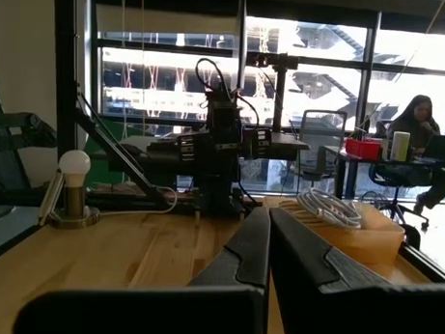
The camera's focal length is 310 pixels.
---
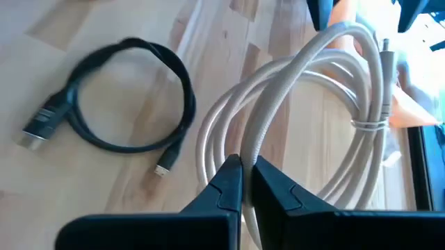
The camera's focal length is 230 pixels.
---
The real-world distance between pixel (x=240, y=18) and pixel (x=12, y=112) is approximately 0.9 feet.
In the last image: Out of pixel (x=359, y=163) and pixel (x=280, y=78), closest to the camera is pixel (x=280, y=78).
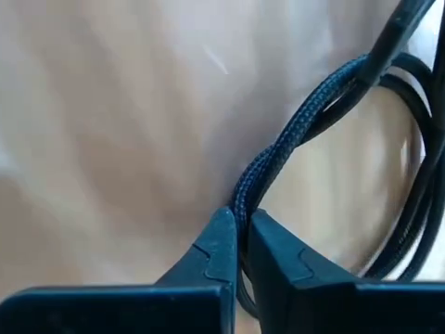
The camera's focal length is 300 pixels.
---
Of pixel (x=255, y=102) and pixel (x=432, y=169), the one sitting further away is pixel (x=432, y=169).
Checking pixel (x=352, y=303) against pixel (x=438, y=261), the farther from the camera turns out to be pixel (x=438, y=261).
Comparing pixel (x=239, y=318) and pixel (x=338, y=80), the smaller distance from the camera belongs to pixel (x=338, y=80).
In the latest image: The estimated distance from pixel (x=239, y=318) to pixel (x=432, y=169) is 0.4 feet.
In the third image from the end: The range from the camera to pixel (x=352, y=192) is 10.7 feet.
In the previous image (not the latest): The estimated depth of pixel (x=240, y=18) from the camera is 1.1 feet.
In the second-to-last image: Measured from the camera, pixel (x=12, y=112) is 0.6 feet away.
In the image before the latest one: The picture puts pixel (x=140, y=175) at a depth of 0.7 feet.
